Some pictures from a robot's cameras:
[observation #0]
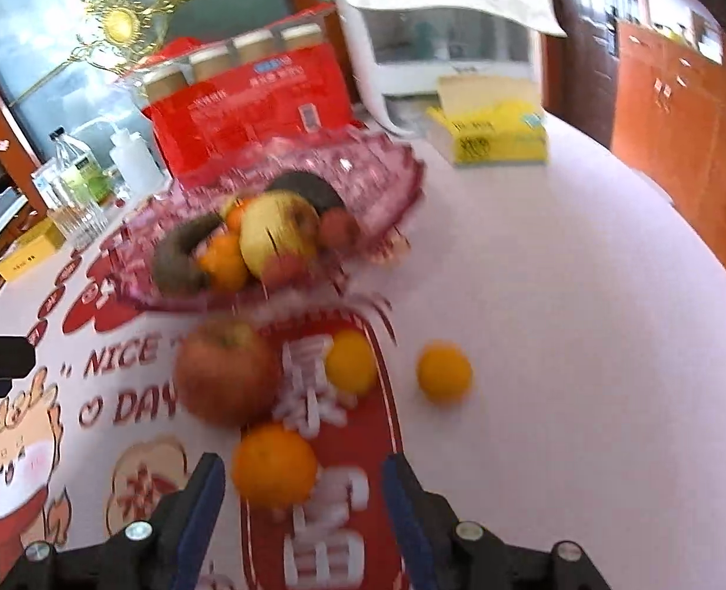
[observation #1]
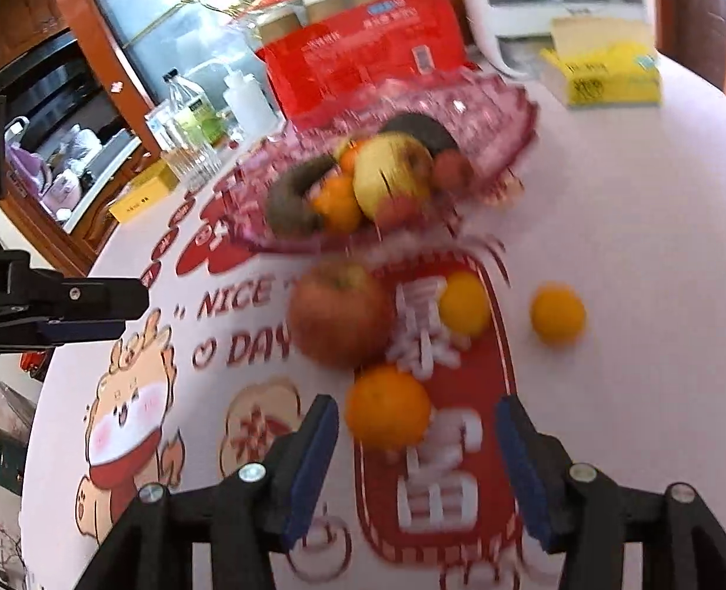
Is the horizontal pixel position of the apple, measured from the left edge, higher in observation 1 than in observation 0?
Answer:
Yes
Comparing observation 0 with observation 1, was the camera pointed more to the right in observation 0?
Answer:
Yes
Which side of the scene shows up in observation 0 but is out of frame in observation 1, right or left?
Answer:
Right
